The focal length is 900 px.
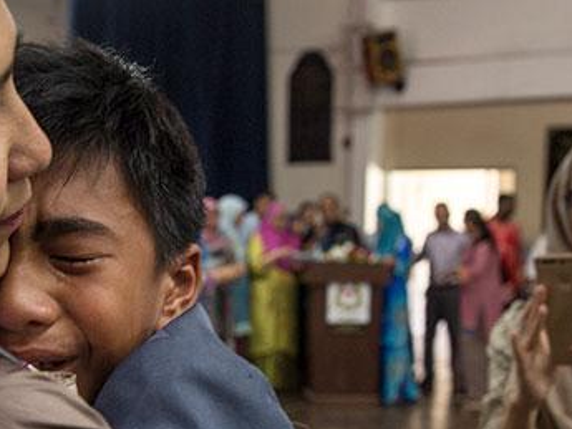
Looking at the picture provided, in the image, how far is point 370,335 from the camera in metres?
7.43

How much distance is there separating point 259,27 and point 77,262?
37.1 feet

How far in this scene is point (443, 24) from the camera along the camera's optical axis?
425 inches

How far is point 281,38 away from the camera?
11899 millimetres

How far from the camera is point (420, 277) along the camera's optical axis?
43.1 ft

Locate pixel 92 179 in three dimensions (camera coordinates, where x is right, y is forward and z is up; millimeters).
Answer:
(-197, 908, 35)

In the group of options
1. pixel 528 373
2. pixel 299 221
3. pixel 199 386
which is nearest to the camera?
pixel 199 386

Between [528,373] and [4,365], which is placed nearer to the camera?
[4,365]

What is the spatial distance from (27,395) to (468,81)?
10.5 meters

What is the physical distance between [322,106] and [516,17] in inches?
96.4

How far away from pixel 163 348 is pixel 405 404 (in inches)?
270

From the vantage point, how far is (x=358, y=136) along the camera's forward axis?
1126cm

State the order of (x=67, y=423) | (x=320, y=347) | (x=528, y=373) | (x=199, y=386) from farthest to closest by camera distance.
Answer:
(x=320, y=347) → (x=528, y=373) → (x=199, y=386) → (x=67, y=423)

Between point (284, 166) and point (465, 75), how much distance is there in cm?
251

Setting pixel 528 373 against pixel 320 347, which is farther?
pixel 320 347

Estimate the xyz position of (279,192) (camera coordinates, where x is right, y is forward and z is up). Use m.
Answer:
(-0.10, 11.90, 0.26)

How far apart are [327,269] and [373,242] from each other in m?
1.12

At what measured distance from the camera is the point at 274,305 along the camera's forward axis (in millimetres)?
7908

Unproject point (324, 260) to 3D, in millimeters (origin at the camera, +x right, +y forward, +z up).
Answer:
(303, 7473, -391)

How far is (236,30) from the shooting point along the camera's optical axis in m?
11.9

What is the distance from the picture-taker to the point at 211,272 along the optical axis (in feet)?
23.9

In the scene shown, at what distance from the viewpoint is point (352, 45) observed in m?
11.2

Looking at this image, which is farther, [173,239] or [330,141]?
[330,141]
